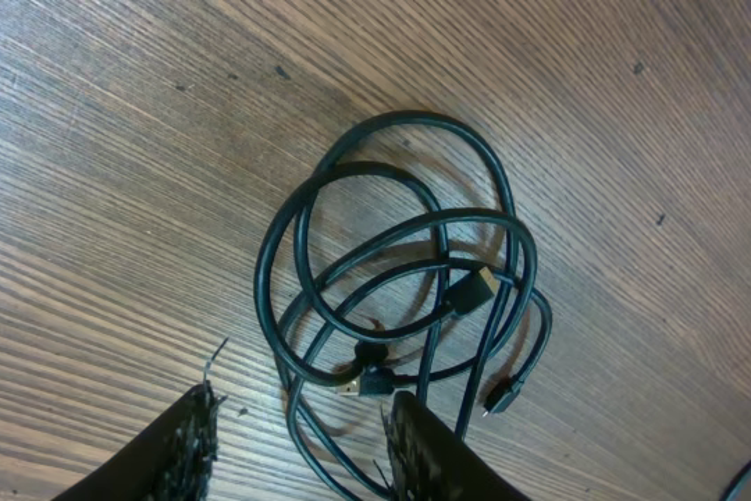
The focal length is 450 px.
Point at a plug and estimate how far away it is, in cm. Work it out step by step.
Pixel: (506, 390)
Endpoints: (485, 415), (515, 380)
Size in the image = sqrt((515 - 485)^2 + (415 - 380)^2) = 46 px
Real size ≈ 3.0 cm
Depth = focal length * real size / size in the image = 450 * 3.0 / 46 = 29.3 cm
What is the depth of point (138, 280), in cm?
19.8
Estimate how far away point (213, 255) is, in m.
0.200
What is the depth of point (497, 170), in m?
0.203
